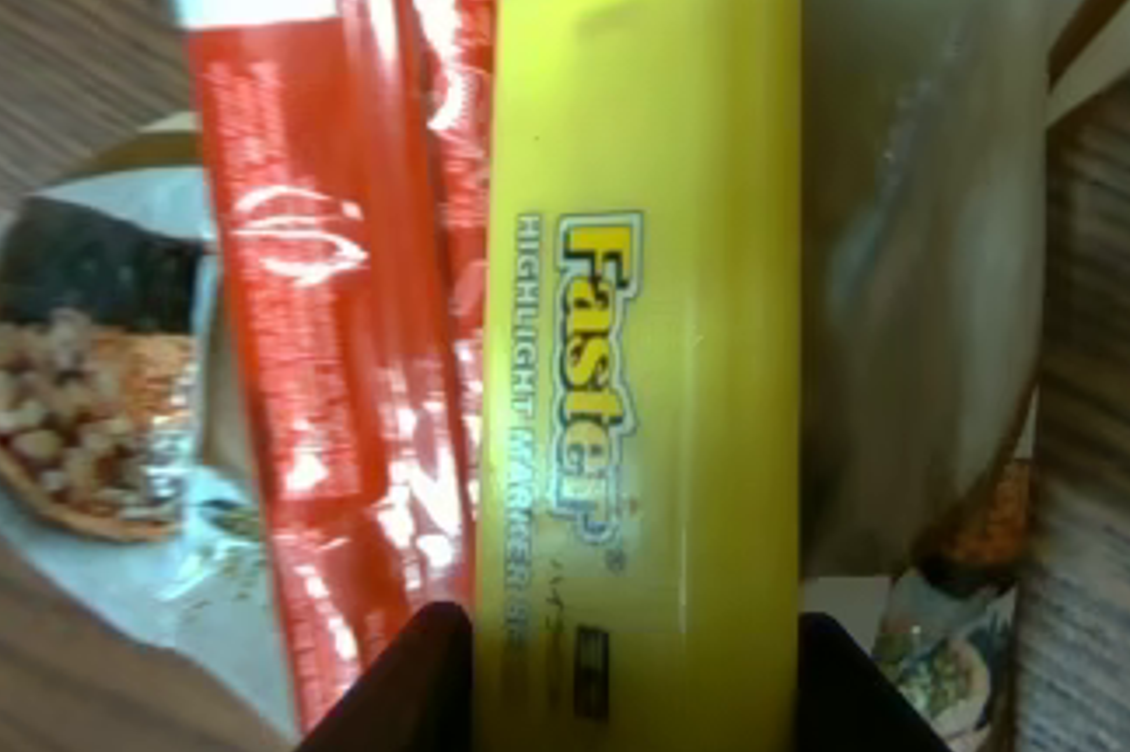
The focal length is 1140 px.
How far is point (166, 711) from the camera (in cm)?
17.7
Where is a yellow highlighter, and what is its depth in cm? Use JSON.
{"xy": [638, 463], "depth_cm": 7.6}
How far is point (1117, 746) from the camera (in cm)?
11.9
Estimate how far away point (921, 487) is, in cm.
9.8
